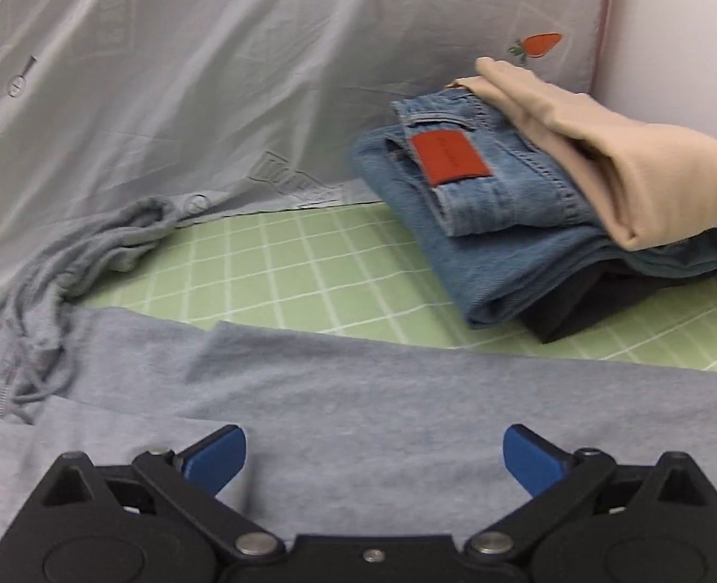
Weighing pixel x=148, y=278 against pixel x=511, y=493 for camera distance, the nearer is pixel x=511, y=493.
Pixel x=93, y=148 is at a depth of 37.6 cm.
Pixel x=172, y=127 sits 38.4 cm from the camera.
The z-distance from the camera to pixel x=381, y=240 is 35.6 cm.
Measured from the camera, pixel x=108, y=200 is 41.0 cm away.
